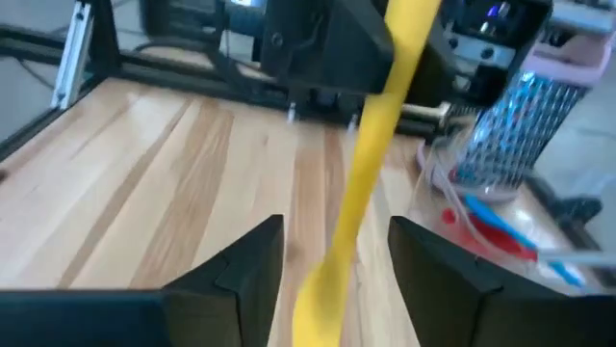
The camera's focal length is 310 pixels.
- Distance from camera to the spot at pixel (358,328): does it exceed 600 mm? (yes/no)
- no
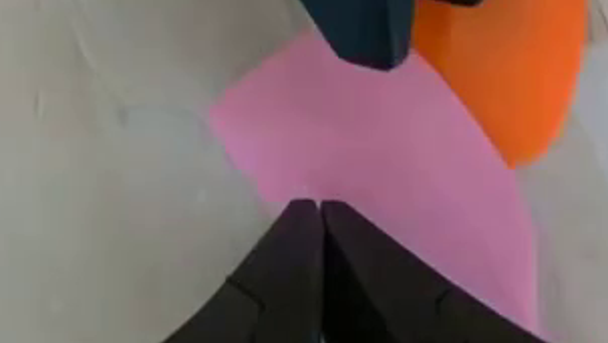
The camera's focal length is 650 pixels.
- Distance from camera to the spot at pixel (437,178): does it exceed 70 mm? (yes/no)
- yes
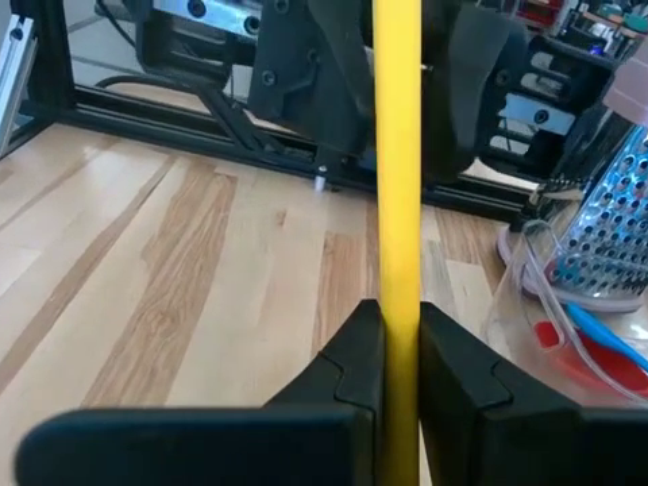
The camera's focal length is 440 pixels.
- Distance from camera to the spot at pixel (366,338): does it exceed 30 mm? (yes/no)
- yes
